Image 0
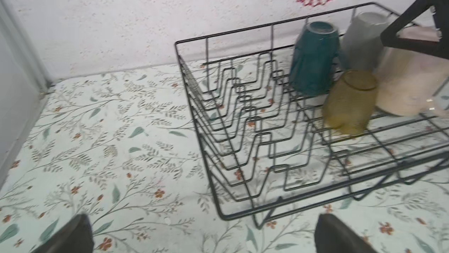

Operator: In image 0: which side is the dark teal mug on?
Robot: right
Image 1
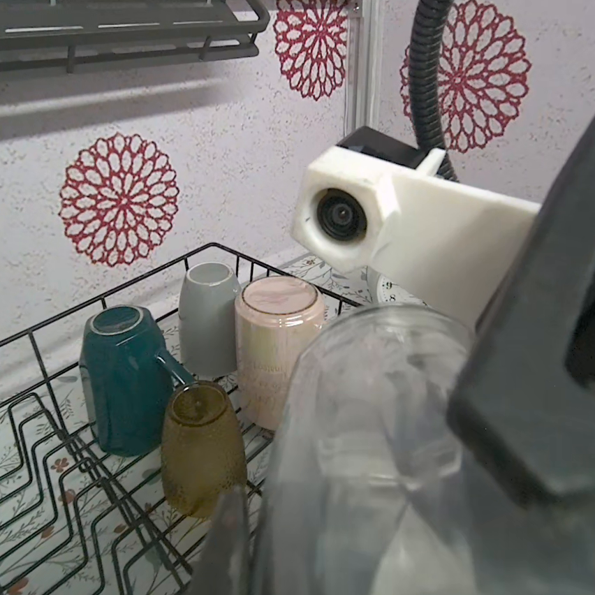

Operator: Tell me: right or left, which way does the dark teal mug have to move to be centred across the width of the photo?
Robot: right
